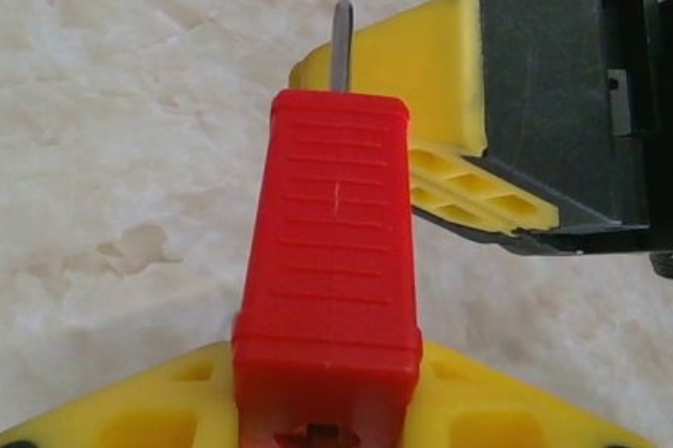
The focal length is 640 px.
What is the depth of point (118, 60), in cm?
40.9
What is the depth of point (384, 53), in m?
0.130
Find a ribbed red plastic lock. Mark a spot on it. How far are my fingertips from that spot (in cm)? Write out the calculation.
Where the fingertips would meet: at (317, 376), depth ≈ 9.4 cm
Ribbed red plastic lock: at (331, 237), depth ≈ 8.1 cm
Forward = object depth − fingertip depth = 8.1 − 9.4 = -1.3 cm
Right of the fingertips ≈ 0.2 cm
Down from the fingertips ≈ -2.3 cm
Total distance = √(forward² + right² + down²) = √((-1.3)² + 0.2² + (-2.3)²) = 2.6 cm
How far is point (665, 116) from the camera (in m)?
0.144
